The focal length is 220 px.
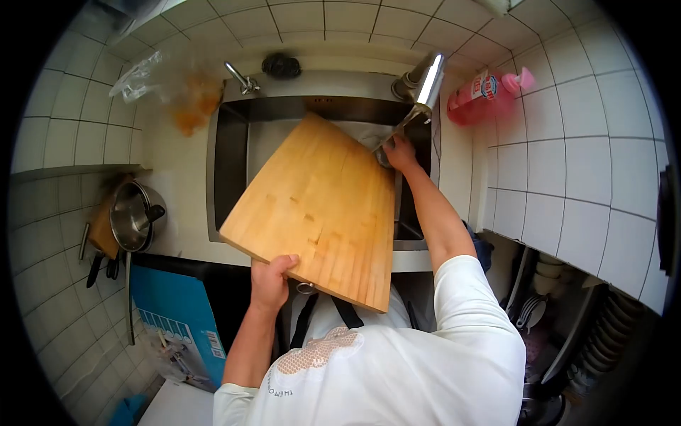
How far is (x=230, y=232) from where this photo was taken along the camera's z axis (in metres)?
0.283

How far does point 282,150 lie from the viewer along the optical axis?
0.425m

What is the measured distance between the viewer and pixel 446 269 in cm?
29.4

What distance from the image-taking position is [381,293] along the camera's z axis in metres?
0.389

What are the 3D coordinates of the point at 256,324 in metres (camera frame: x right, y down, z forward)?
(-0.129, 0.158, 0.287)

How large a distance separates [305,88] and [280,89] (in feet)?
0.209

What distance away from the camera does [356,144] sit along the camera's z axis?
1.986 ft

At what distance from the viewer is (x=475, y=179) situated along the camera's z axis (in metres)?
0.480

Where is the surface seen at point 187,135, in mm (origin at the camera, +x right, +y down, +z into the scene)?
(-410, -226, 444)

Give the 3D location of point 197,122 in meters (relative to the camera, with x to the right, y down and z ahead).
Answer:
(-0.367, -0.250, 0.429)

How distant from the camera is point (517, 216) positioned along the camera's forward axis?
1.194ft

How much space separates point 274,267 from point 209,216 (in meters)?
0.331

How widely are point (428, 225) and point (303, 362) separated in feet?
1.044

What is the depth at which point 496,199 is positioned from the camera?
0.418m

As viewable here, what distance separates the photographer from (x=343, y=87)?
0.461 m

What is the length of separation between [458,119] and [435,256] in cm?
35.9
